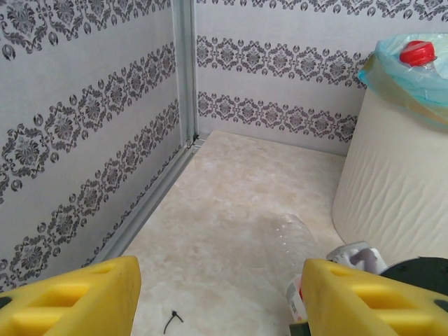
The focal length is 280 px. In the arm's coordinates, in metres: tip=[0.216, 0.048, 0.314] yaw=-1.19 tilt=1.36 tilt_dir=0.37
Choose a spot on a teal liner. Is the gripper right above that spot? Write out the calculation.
Teal liner: pixel (409, 76)
Spot straight below the gripper: below the image
Error right in the image ~ 0.197 m
Error up in the image ~ 0.232 m
Image right, in the arm's axes = (cos(yaw), sin(yaw)) = (cos(-1.19), sin(-1.19)) = (0.372, -0.928)
Image up, in the arm's axes = (-sin(yaw), cos(yaw)) = (0.928, 0.372)
Move = error right * image right + error up * image up = 0.197 * (0.372, -0.928) + 0.232 * (0.928, 0.372) = (0.289, -0.097) m
Goal = tip + move = (0.216, 0.048) + (0.289, -0.097) = (0.505, -0.049) m
Length of the move = sqrt(0.289**2 + (-0.097)**2) = 0.305 m
Lined up (within 0.02 m)? 0.305 >= 0.02, so no
